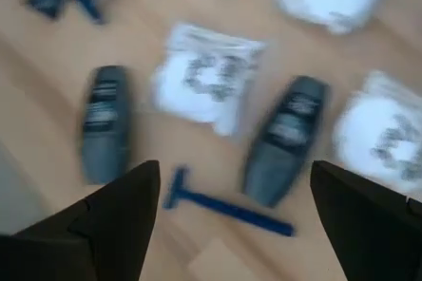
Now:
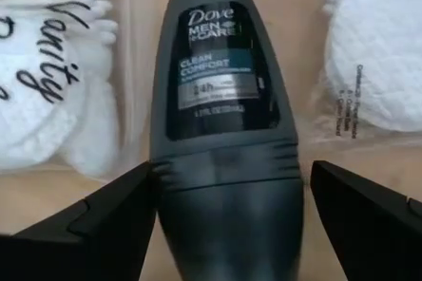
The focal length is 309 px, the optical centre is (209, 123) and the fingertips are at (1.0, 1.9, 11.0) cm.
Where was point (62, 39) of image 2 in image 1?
[231, 75]
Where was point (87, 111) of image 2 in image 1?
[229, 109]
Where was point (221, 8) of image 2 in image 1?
[312, 100]
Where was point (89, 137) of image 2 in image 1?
[225, 120]
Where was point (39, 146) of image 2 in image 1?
[206, 117]
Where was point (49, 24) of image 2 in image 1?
[228, 66]
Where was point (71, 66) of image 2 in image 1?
[230, 88]
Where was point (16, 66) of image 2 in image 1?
[210, 81]
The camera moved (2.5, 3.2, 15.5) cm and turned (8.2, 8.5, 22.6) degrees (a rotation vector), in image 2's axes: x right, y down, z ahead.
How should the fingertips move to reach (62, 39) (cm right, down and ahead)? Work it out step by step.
In image 1: (231, 75)
Lens distortion: small
With the camera's turn undone = (231, 75) rotated by (-8.2, -8.5, -22.6) degrees = (175, 123)
Parallax in x = 175 - 62 = 113 px
Pixels from centre = 175 - 209 = -34 px
Depth = (focal length · move right - pixels from centre · move ahead) / parallax = (309 · 2.5 - (-34) · 15.5) / 113 = (772.5 - (-527)) / 113 = 1299.5 / 113 = 11.5 cm
Right of the camera = (x - centre x) · depth / focal length = (62 - 209) · 11.5 / 309 = -5.5 cm
Down from the camera = (y - centre y) · depth / focal length = (39 - 123) · 11.5 / 309 = -3.1 cm
Offset = (right, down, depth) - fingertips = (-5.5, -3.1, 11.5) - (1.0, 1.9, 11.0) = (-6.5, -5.0, 0.5) cm
Is that point where the fingertips would close? no
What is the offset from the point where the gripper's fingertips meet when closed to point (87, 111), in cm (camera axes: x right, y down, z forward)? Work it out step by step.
In image 1: (229, 109)
Lens distortion: small
With the camera's turn undone = (229, 109) rotated by (-8.2, -8.5, -22.6) degrees = (186, 155)
Parallax in x = 186 - 87 = 99 px
Pixels from centre = 186 - 209 = -23 px
Depth = (focal length · move right - pixels from centre · move ahead) / parallax = (309 · 2.5 - (-23) · 15.5) / 99 = (772.5 - (-356.5)) / 99 = 1129 / 99 = 11.4 cm
Right of the camera = (x - centre x) · depth / focal length = (87 - 209) · 11.4 / 309 = -4.5 cm
Down from the camera = (y - centre y) · depth / focal length = (111 - 123) · 11.4 / 309 = -0.4 cm
Offset = (right, down, depth) - fingertips = (-4.5, -0.4, 11.4) - (1.0, 1.9, 11.0) = (-5.5, -2.3, 0.4) cm
Is that point where the fingertips would close? no
